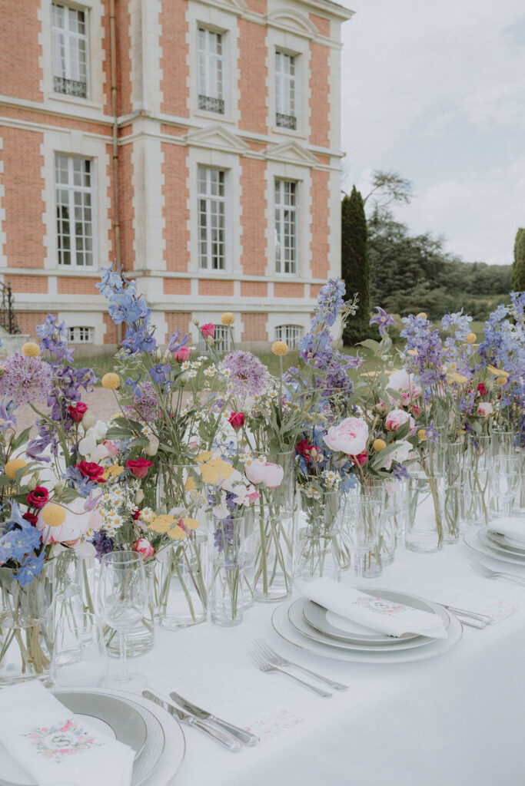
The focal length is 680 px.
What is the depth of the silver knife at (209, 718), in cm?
86.6
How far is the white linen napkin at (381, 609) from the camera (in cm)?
108.0
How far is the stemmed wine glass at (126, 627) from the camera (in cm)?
95.3
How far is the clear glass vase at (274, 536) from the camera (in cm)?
123.6
